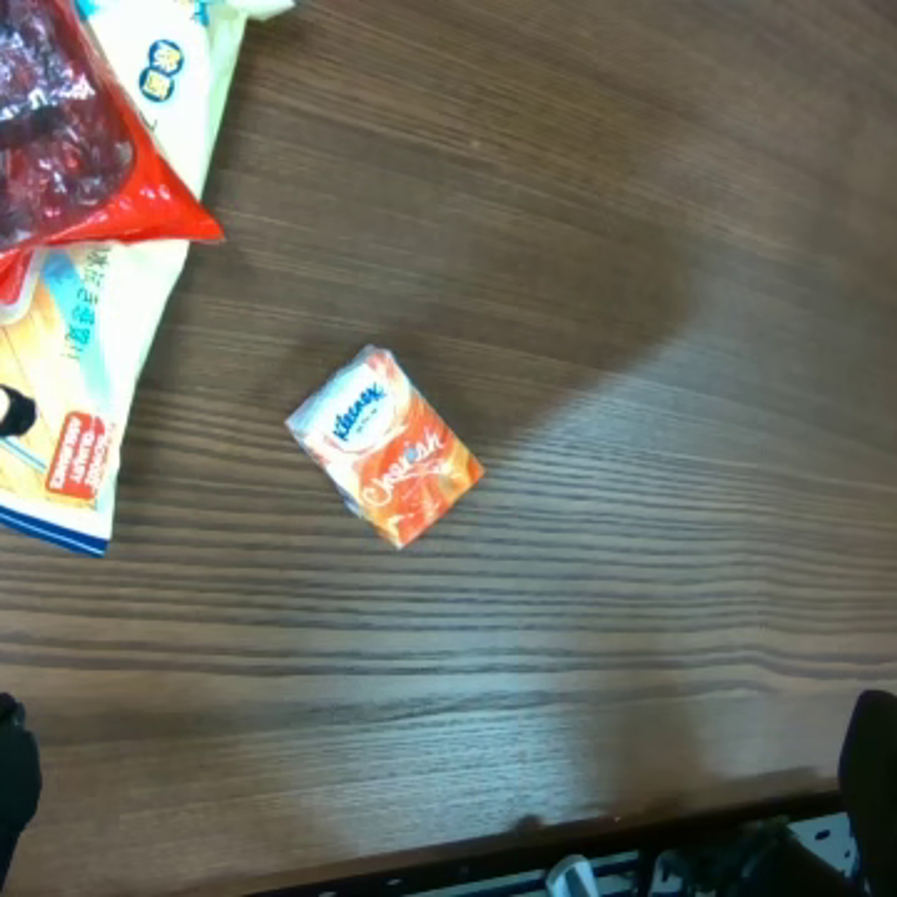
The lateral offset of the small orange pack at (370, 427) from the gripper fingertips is 0.026 m left.
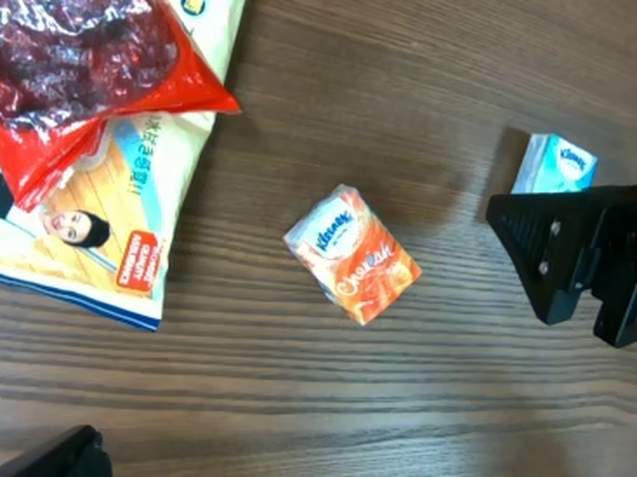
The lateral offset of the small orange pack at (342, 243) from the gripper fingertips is 0.026 m left.
